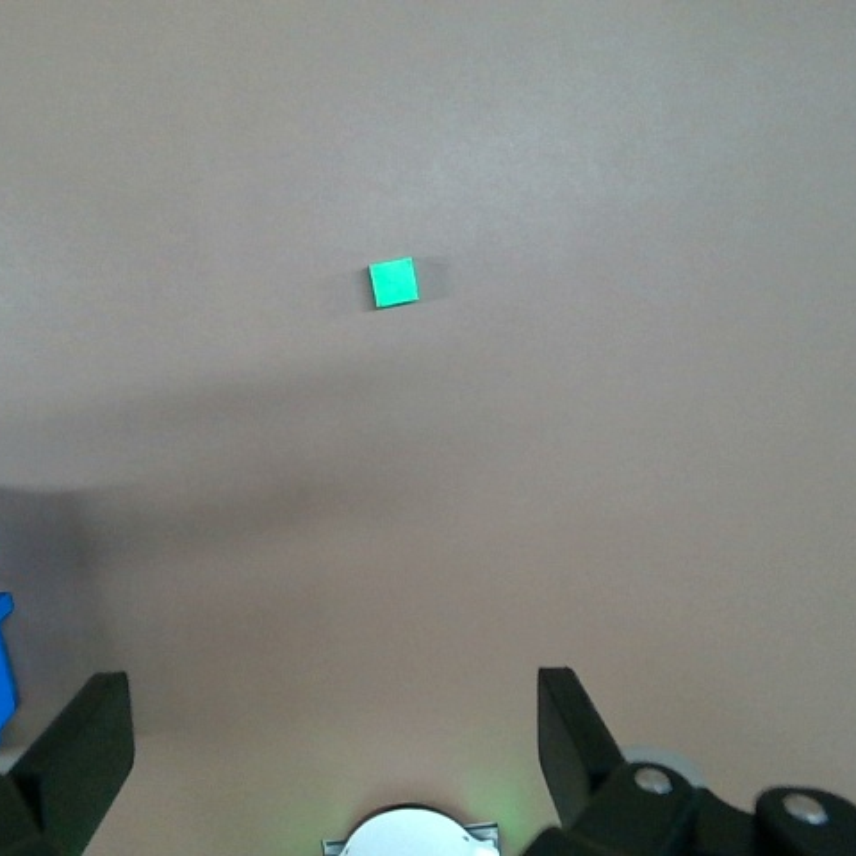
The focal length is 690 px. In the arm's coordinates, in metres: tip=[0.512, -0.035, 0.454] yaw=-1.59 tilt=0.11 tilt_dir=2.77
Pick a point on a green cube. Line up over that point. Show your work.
Green cube: pixel (395, 280)
Where the gripper would land: (383, 383)
Error right in the image ~ 0.012 m
Error up in the image ~ 0.089 m
Image right, in the arm's axes = (cos(yaw), sin(yaw)) = (cos(-1.59), sin(-1.59)) = (-0.019, -1.000)
Image up, in the arm's axes = (-sin(yaw), cos(yaw)) = (1.000, -0.019)
Move = error right * image right + error up * image up = 0.012 * (-0.019, -1.000) + 0.089 * (1.000, -0.019) = (0.089, -0.014) m
Target = tip + move = (0.512, -0.035) + (0.089, -0.014) = (0.601, -0.049) m
Distance to move = sqrt(0.089**2 + (-0.014)**2) = 0.090 m
Lined up already (within 0.02 m)? 0.090 >= 0.02, so no
